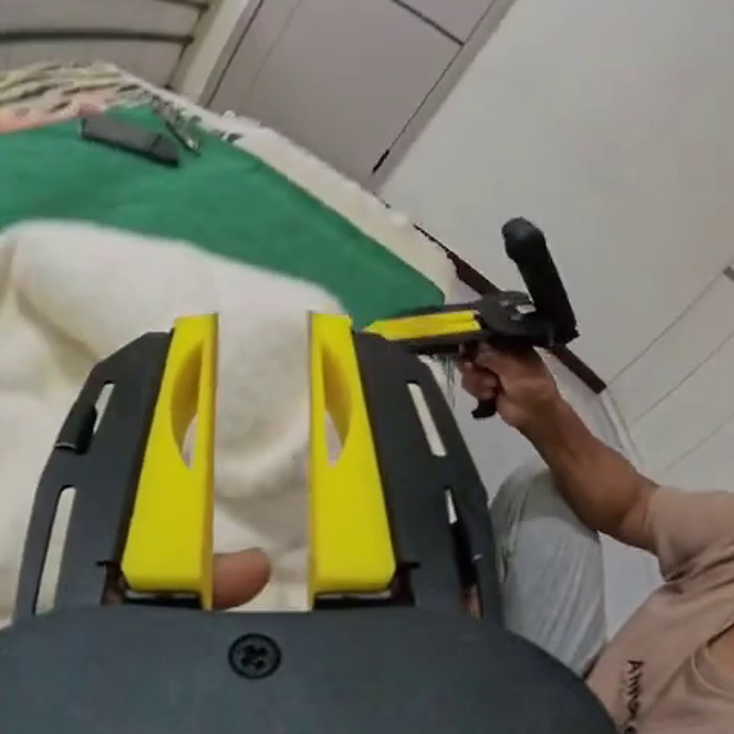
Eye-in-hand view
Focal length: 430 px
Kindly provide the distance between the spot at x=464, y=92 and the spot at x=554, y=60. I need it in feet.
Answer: 1.6
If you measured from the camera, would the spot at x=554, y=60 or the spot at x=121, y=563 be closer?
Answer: spot at x=121, y=563
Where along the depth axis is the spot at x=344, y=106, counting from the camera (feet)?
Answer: 6.5
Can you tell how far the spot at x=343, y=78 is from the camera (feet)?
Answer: 6.2
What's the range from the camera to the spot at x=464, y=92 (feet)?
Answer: 6.0
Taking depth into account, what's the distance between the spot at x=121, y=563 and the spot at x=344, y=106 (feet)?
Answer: 7.7
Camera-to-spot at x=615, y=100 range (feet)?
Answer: 5.7
